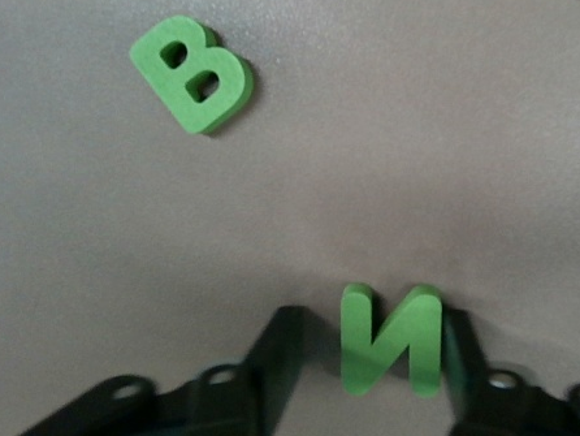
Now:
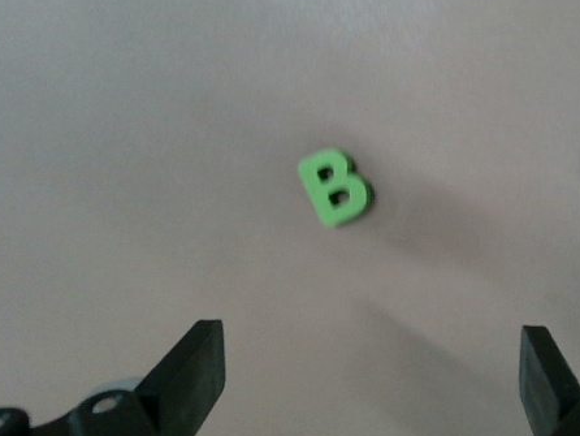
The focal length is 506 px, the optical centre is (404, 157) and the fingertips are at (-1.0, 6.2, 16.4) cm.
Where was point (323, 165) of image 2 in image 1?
[168, 44]
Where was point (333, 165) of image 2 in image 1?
[184, 41]
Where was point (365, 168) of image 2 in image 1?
[237, 37]
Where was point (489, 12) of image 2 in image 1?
out of view
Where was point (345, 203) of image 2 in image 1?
[214, 93]
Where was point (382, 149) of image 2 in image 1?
[259, 4]
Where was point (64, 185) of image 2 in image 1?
out of view
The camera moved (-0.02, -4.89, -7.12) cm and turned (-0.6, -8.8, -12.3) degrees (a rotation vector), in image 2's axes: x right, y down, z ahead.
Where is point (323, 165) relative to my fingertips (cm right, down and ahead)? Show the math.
In image 1: (168, 44)
Lens distortion: small
Corrected for the turn = (168, 44) rotated by (0.6, 8.8, 12.3) degrees = (284, 7)
Shift in y = 7 - 165 = -158 px
Pixels from centre = 7 - 157 = -150 px
Depth = (focal length * move down - pixels from centre * move ahead) / shift = (506 * (-4.89) - (-150) * (-7.12)) / (-158) = (-2474.34 - 1068) / (-158) = -3542.34 / (-158) = 22.4 cm
Right of the camera = (x - centre x) * depth / focal length = (323 - 404) * 22.4 / 506 = -3.6 cm
Down from the camera = (y - centre y) * depth / focal length = (165 - 157) * 22.4 / 506 = 0.4 cm
Offset = (right, down, depth) - fingertips = (-3.6, 0.4, 22.4) - (-1.0, 6.2, 16.4) = (-2.6, -5.8, 6.0) cm
Between the fingers? no
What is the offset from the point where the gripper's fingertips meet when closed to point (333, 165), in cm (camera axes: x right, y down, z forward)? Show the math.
In image 1: (184, 41)
Lens distortion: small
Corrected for the turn = (184, 41) rotated by (0.6, 8.8, 12.3) degrees = (299, 7)
Shift in y = 7 - 165 = -158 px
Pixels from centre = 7 - 157 = -150 px
Depth = (focal length * move down - pixels from centre * move ahead) / shift = (506 * (-4.89) - (-150) * (-7.12)) / (-158) = (-2474.34 - 1068) / (-158) = -3542.34 / (-158) = 22.4 cm
Right of the camera = (x - centre x) * depth / focal length = (333 - 404) * 22.4 / 506 = -3.1 cm
Down from the camera = (y - centre y) * depth / focal length = (165 - 157) * 22.4 / 506 = 0.4 cm
Offset = (right, down, depth) - fingertips = (-3.1, 0.4, 22.4) - (-1.0, 6.2, 16.4) = (-2.1, -5.8, 6.0) cm
Between the fingers? no
